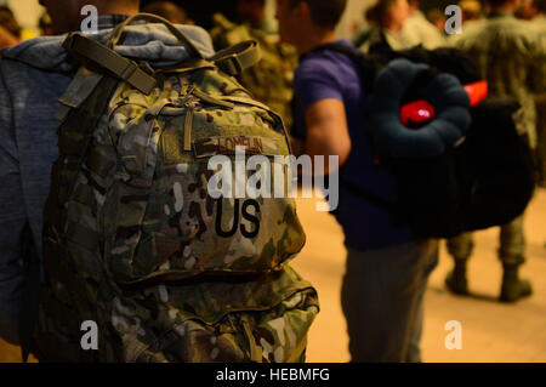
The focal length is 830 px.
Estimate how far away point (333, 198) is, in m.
1.889
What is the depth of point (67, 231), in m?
1.301
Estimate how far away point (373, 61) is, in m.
1.831
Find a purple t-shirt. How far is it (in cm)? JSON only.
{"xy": [360, 158], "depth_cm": 183.1}
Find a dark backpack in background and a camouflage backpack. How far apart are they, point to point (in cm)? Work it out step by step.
Dark backpack in background: at (454, 168), depth ≈ 175.9 cm
Camouflage backpack: at (166, 218), depth ≈ 124.1 cm
Gap in the image plane ≈ 55.3 cm
Depth gap = 175.9 - 124.1 = 51.8 cm
Distance = √(gap in the image plane² + depth gap²) = √(55.3² + 51.8²) = 75.8 cm
